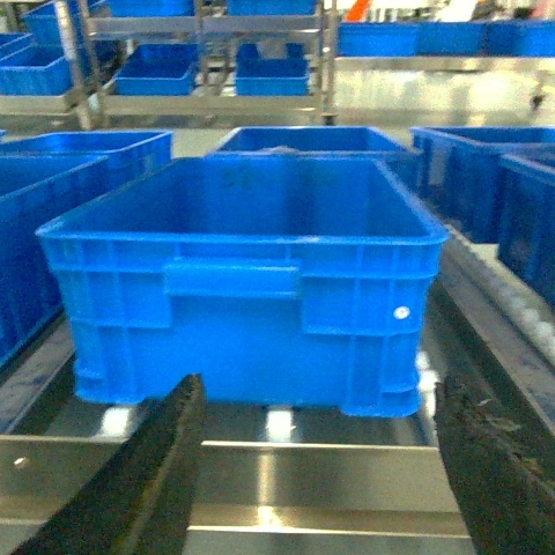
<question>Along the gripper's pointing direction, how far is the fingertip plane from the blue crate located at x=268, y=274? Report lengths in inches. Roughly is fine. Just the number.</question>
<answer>9</answer>
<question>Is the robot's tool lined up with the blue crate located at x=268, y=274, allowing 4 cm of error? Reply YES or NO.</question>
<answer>NO</answer>
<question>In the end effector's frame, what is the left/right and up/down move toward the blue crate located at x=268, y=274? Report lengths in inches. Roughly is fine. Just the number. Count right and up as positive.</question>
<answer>-1, -4</answer>
